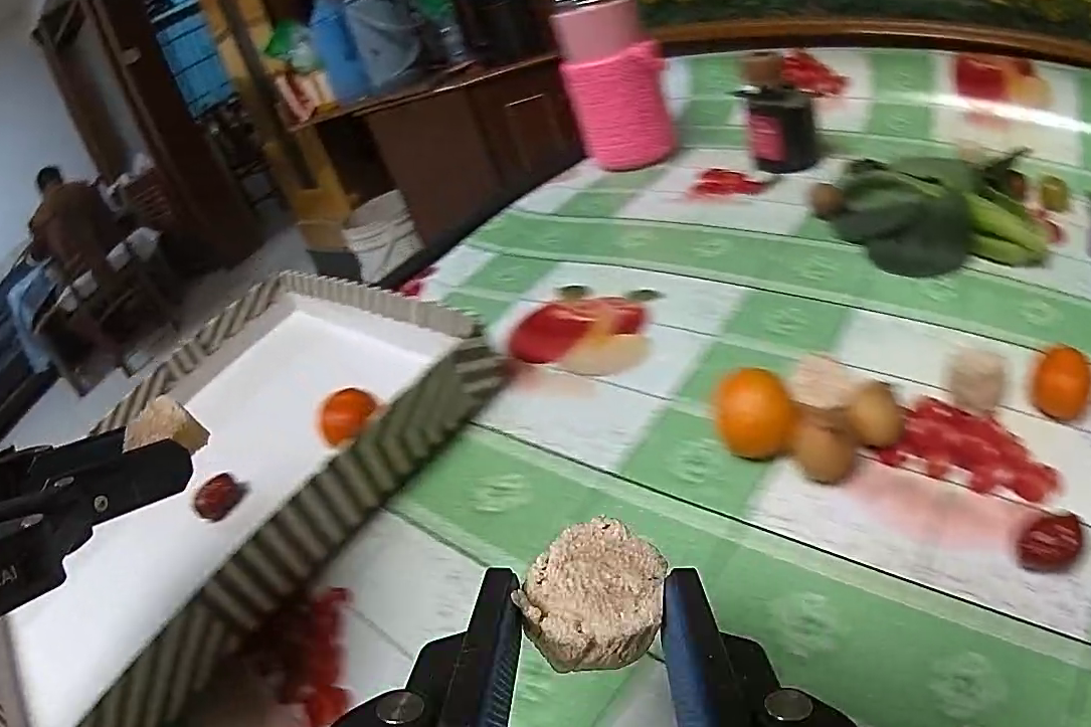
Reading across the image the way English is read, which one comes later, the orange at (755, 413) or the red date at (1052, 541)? the red date
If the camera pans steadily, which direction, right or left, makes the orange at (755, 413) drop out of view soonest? left
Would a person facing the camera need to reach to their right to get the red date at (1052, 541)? no
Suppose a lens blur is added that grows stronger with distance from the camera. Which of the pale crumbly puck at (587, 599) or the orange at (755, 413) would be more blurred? the orange
